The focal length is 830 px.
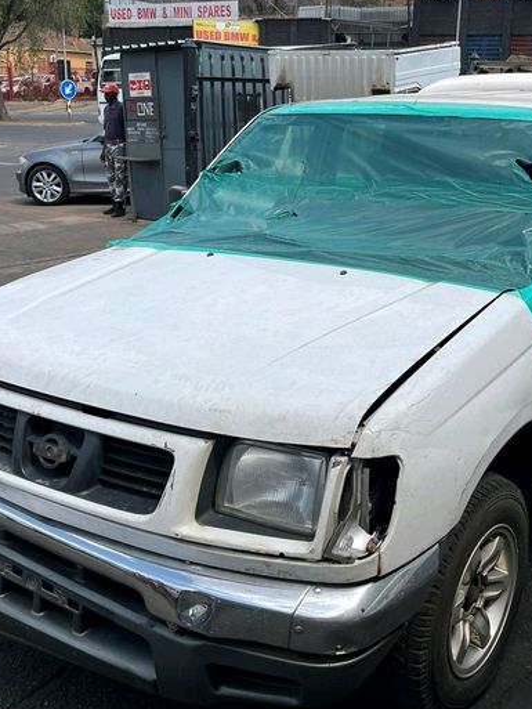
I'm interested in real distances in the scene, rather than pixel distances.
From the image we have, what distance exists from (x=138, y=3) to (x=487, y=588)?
40601 millimetres

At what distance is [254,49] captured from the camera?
37.8 feet

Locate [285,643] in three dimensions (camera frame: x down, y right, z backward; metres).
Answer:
(0.68, 0.05, -2.01)

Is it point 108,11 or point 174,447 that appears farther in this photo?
point 108,11

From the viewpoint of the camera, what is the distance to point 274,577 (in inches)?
81.3

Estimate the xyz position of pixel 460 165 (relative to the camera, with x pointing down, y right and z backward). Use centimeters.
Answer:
(-78, 80, -336)

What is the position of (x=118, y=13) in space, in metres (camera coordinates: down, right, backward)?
(-15.41, -6.67, -37.45)

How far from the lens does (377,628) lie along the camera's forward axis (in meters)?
2.04

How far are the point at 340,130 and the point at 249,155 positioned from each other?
1.56ft

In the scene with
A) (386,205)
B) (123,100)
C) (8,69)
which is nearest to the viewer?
(386,205)

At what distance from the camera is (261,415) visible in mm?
2058

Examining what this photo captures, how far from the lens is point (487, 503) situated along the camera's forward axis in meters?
2.45

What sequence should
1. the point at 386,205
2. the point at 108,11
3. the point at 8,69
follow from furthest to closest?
1. the point at 8,69
2. the point at 108,11
3. the point at 386,205

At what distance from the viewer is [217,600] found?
6.70 feet

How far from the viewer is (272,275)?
293 cm

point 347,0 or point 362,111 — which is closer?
point 362,111

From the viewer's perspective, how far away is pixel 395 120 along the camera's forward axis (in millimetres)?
3596

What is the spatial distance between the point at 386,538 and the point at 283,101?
10.3m

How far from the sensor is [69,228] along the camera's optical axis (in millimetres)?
11398

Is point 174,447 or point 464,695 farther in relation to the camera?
point 464,695

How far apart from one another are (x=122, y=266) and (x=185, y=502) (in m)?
1.34

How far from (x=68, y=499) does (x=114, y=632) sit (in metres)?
0.38

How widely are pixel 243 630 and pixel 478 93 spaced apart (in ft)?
10.6
